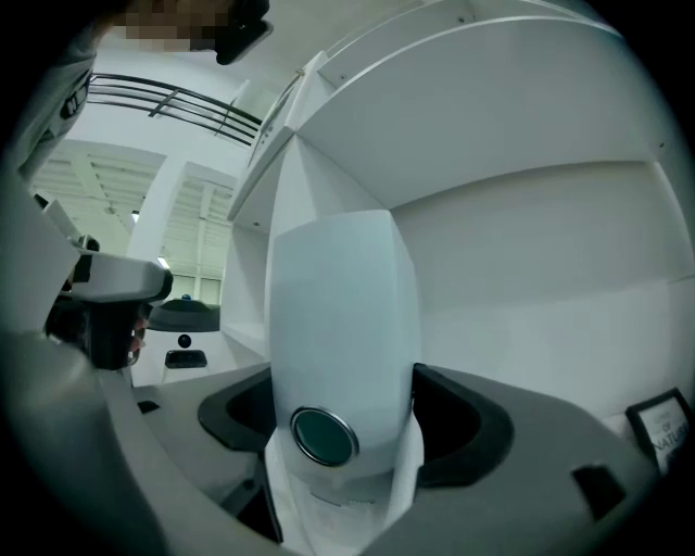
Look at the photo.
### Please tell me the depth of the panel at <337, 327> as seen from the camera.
Somewhere near 7.9 cm.

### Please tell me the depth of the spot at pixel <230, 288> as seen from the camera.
Somewhere near 32.6 cm.

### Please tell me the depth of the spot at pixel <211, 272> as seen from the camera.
Somewhere near 386.6 cm.

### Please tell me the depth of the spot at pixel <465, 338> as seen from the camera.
Somewhere near 22.9 cm.

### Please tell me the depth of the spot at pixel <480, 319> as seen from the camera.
Somewhere near 21.7 cm.

